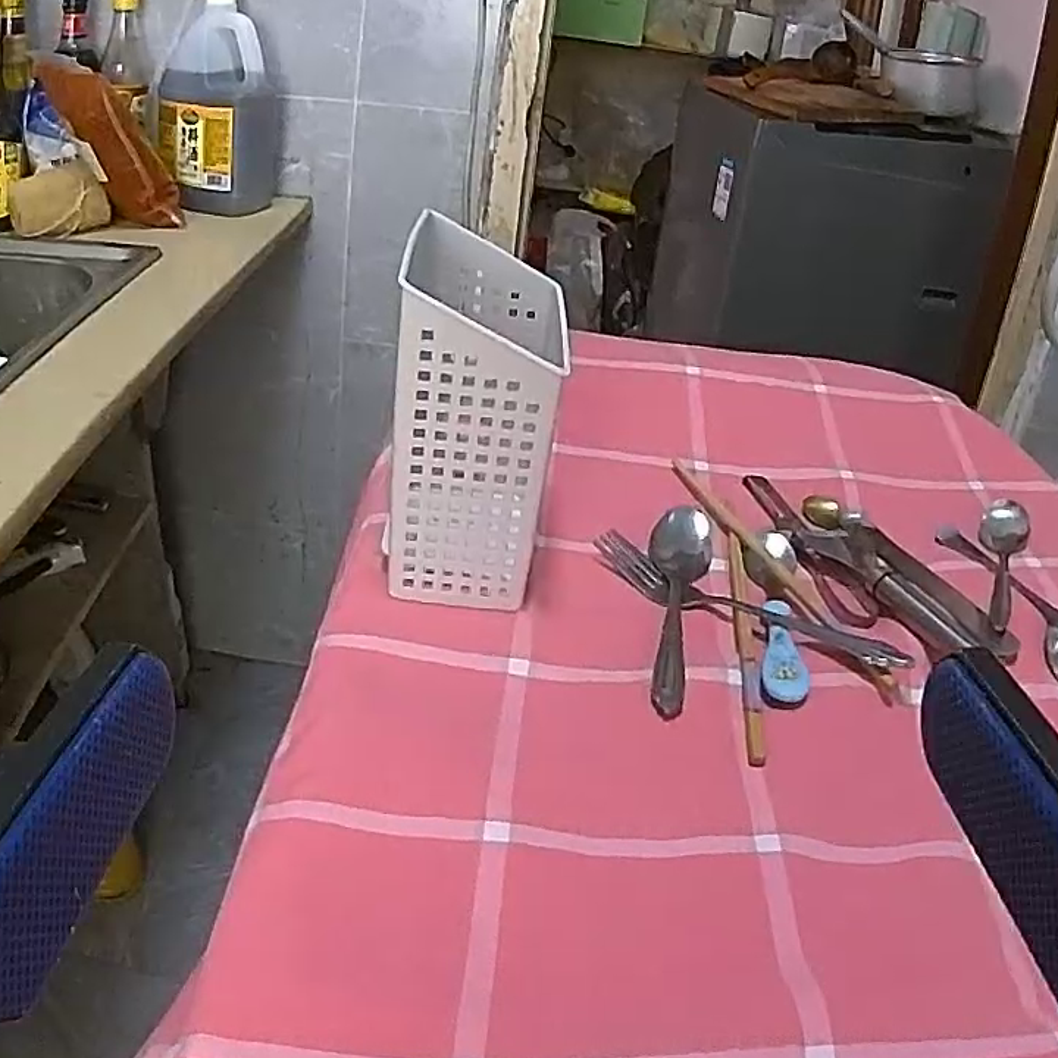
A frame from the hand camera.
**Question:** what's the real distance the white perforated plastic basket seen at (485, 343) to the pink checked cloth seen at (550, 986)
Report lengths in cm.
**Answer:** That's roughly 25.0 centimeters.

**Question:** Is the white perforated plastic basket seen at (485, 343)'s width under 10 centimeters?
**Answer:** yes

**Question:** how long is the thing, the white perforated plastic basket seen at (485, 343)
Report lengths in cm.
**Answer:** around 18.9 centimeters

